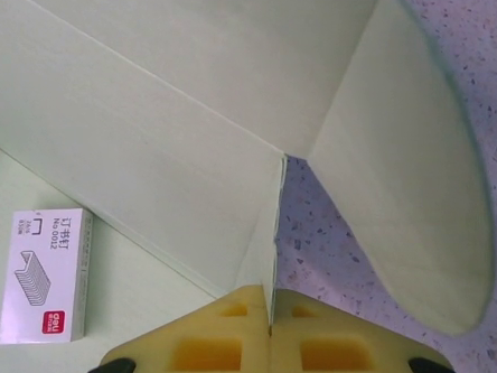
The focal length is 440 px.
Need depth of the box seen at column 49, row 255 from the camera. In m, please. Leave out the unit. 0.183
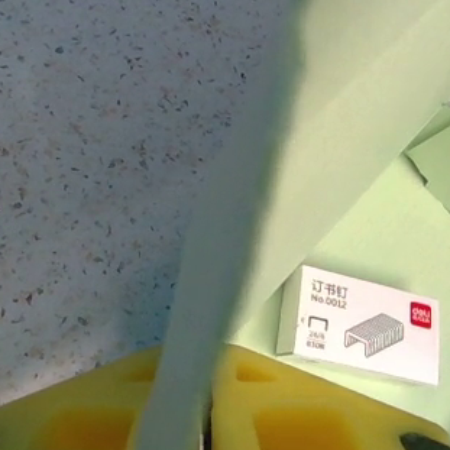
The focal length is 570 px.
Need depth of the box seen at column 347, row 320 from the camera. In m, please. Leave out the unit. 0.191
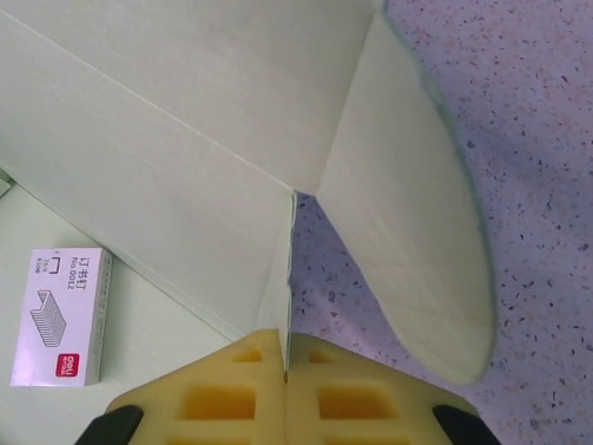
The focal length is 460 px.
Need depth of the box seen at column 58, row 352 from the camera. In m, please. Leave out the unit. 0.181
